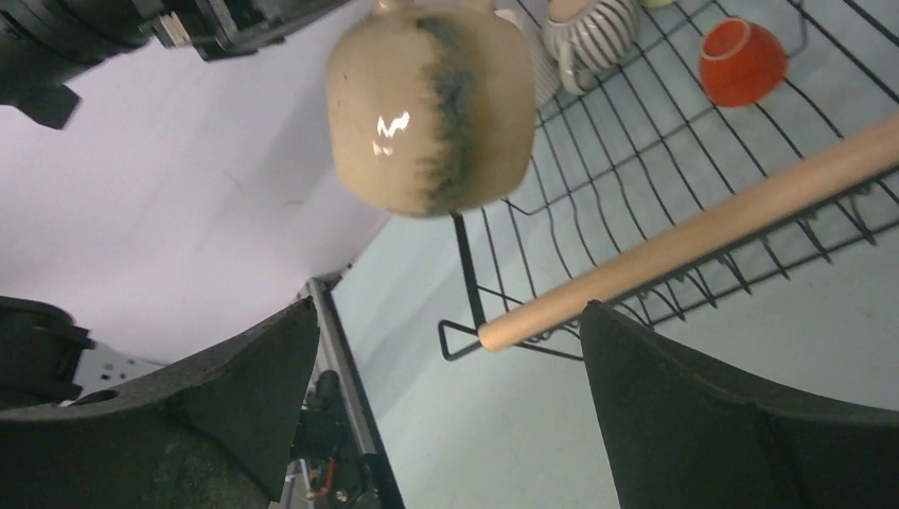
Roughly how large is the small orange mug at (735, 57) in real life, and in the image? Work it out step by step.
Physical span ≈ 7.1 cm
Edge pixels: (715, 27), (762, 96)
Span in the image = √((762 − 715)² + (96 − 27)²) = 83 px
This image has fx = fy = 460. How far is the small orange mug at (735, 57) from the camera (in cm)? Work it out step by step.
Distance from the camera = focal length × physical span / span in the image = 460 × 7.1 / 83 = 39.3 cm
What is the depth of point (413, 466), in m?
0.538
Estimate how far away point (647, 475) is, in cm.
9.8
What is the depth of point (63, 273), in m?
0.661
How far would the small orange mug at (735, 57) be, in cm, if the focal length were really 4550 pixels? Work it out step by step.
Distance from the camera = focal length × physical span / span in the image = 4550 × 7.1 / 83 = 389.2 cm
